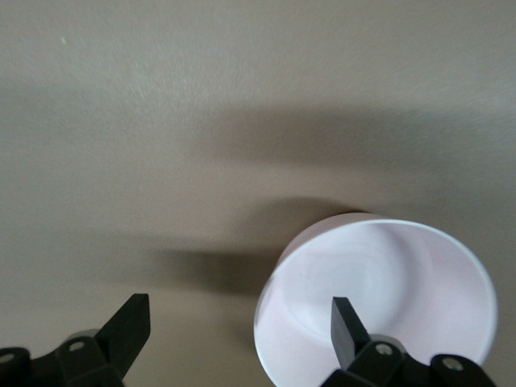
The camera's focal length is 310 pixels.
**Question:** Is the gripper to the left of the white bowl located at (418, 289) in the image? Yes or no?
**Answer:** yes

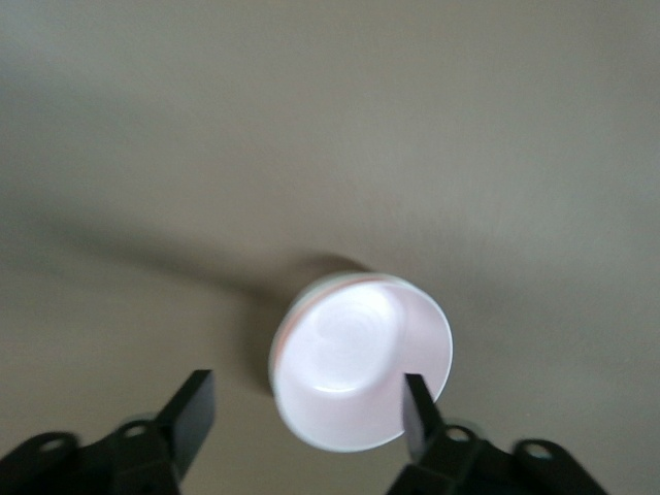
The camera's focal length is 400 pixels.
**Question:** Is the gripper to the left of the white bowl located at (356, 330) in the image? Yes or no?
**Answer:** yes

